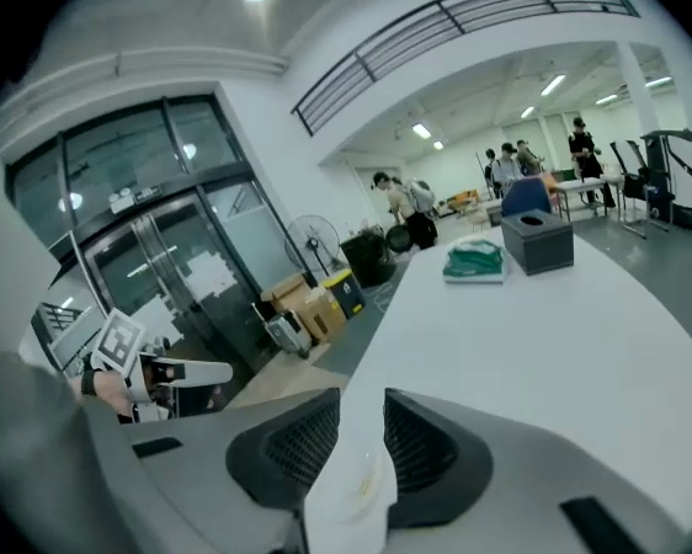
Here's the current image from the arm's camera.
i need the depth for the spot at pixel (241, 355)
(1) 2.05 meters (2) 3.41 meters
(1)
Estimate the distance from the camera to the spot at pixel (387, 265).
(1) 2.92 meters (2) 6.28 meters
(1)
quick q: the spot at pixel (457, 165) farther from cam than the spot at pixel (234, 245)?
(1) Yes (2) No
(1)
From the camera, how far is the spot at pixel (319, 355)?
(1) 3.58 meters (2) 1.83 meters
(2)
